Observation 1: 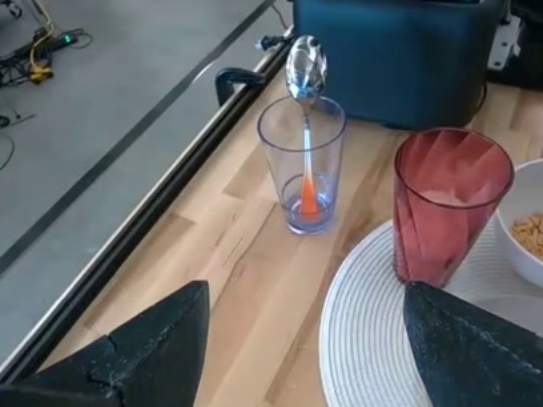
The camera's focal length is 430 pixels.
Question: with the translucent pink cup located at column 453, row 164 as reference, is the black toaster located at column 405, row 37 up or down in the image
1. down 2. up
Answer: 2

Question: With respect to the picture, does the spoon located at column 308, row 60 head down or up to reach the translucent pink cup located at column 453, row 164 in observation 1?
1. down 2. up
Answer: 1

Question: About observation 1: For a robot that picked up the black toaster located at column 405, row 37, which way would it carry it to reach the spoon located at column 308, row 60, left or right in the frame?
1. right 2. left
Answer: 2

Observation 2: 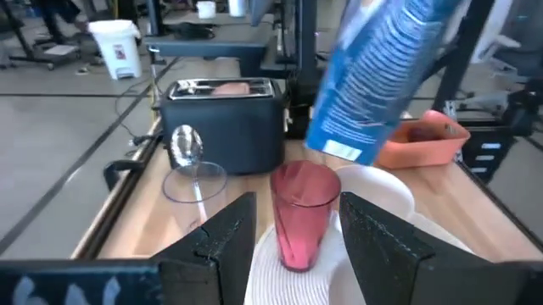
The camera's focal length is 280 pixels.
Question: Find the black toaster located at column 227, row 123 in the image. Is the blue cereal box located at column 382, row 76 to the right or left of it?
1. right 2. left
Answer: 1

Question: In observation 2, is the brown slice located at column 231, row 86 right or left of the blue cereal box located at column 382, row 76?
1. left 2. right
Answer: 1

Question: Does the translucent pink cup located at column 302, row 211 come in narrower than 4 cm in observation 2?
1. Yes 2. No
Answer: 2

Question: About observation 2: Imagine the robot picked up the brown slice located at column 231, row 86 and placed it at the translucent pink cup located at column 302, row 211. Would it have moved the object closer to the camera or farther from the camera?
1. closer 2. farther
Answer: 1

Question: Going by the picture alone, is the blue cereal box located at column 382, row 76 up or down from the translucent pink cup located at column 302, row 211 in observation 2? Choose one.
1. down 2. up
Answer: 2

